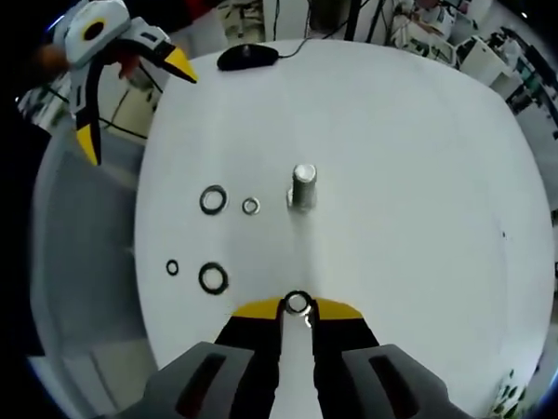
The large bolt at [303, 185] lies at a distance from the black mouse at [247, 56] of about 11.0 inches.
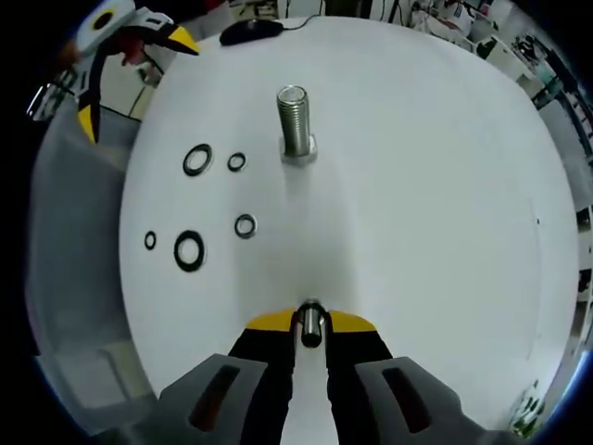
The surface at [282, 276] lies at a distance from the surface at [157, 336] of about 5.8 inches.
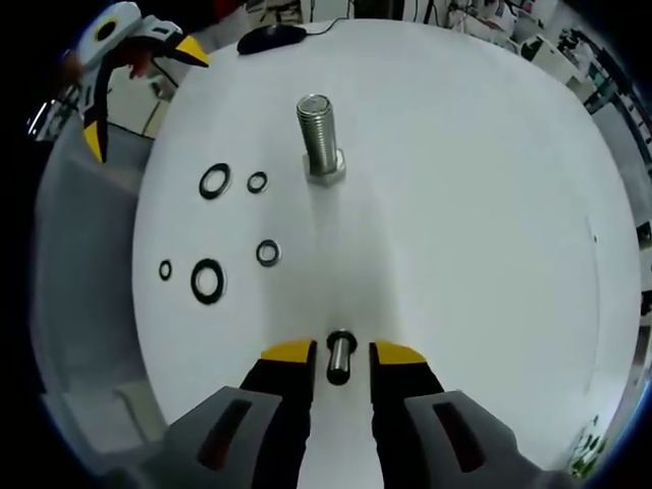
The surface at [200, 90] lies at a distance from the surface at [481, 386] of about 18.4 inches.
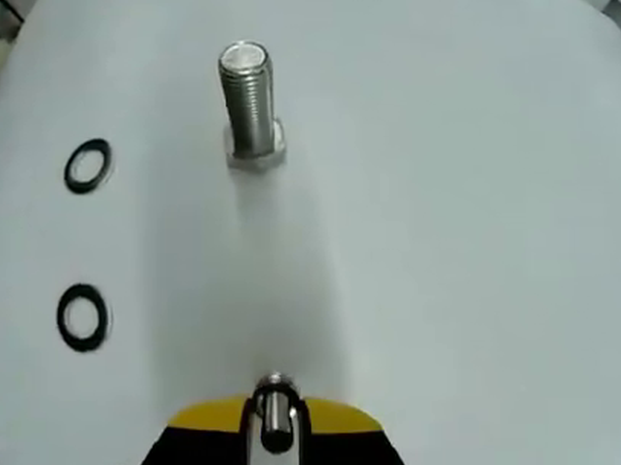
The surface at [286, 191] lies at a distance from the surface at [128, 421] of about 5.5 inches.
